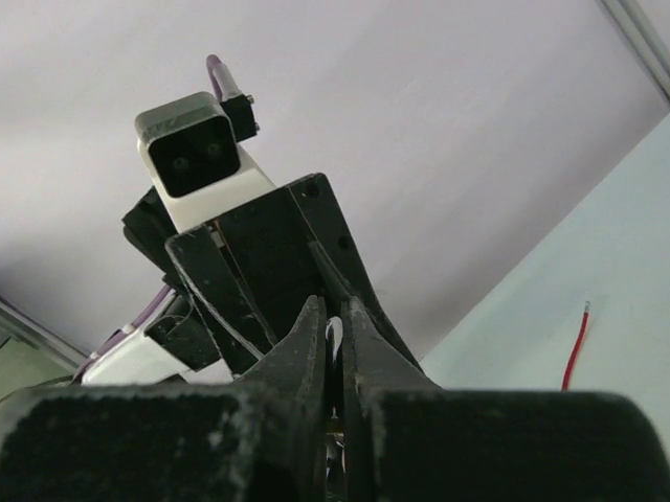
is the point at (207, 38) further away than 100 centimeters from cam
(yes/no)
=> No
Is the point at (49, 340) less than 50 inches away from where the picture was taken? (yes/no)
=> Yes
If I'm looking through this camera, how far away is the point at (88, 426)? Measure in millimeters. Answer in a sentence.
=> The point at (88, 426) lies at roughly 33 millimeters from the camera.
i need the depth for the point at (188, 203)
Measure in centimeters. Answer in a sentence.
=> From the viewpoint of this photo, the point at (188, 203) is 23.5 centimeters away.
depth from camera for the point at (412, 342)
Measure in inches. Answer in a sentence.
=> Seen from the camera, the point at (412, 342) lies at a depth of 33.2 inches.
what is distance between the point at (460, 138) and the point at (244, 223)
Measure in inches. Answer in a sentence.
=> The vector from the point at (460, 138) to the point at (244, 223) has a length of 24.0 inches.
